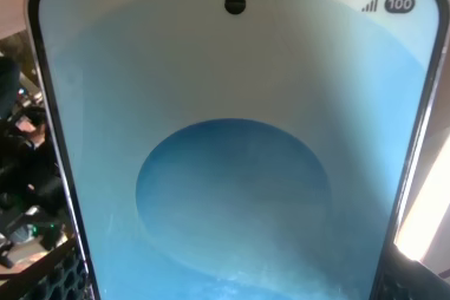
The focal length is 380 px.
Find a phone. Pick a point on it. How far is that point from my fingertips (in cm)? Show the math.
Where the fingertips would meet: pixel (230, 260), depth ≈ 9.5 cm
Phone: pixel (237, 79), depth ≈ 7.1 cm
Ahead = object depth − fingertip depth = 7.1 − 9.5 = -2.4 cm
Right of the fingertips ≈ 0.2 cm
Down from the fingertips ≈ -4.2 cm
Distance = √(ahead² + right² + down²) = √((-2.4)² + 0.2² + (-4.2)²) = 4.8 cm
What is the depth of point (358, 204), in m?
0.08
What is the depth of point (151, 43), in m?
0.07
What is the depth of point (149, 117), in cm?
7.4
